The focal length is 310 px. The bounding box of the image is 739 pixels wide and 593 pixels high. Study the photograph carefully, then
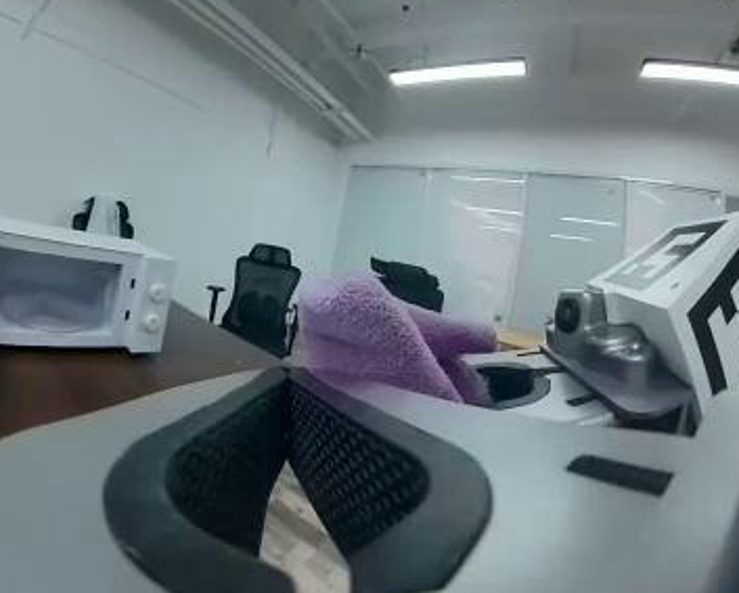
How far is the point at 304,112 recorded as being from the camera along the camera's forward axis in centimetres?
340.3

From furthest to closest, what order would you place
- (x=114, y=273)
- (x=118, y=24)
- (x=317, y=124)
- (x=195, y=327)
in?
1. (x=317, y=124)
2. (x=118, y=24)
3. (x=195, y=327)
4. (x=114, y=273)

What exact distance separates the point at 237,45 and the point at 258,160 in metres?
1.216

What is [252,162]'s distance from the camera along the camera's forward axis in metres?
2.867

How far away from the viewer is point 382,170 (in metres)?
3.970

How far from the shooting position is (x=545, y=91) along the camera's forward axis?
3.197m

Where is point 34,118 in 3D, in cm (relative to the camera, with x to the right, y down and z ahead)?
(-207.9, -102.6, 105.1)

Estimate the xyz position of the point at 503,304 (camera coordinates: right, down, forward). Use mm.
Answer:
(1467, 125, 3576)

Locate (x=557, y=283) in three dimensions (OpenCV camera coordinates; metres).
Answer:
(2.024, -0.060, 3.381)

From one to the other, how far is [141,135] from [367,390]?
8.822 feet

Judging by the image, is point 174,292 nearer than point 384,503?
No

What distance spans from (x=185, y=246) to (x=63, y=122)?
4.664 ft

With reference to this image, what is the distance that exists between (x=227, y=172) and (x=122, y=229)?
1.182 m

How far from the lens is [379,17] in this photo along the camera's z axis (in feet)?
8.822

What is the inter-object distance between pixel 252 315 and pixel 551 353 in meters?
2.313

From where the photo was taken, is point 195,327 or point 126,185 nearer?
point 195,327

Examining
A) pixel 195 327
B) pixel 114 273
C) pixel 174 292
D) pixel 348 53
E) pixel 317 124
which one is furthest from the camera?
pixel 317 124

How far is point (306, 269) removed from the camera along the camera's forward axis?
4.065 metres

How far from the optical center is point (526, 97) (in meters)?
3.285

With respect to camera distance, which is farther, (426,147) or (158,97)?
(426,147)

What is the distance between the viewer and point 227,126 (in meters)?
2.470

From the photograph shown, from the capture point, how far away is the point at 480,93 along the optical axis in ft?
11.330
